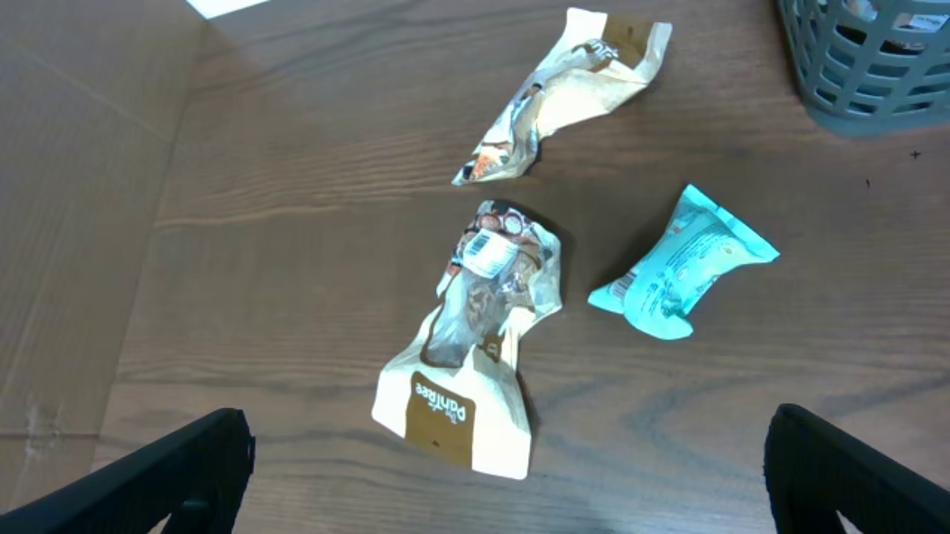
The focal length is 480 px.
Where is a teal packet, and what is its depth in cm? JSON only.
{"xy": [707, 244], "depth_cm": 34.8}
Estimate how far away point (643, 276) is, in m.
0.353
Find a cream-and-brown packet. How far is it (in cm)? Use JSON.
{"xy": [598, 67], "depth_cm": 40.9}
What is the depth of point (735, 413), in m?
0.348
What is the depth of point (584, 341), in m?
0.399
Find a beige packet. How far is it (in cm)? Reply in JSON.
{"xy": [450, 401], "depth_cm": 37.7}
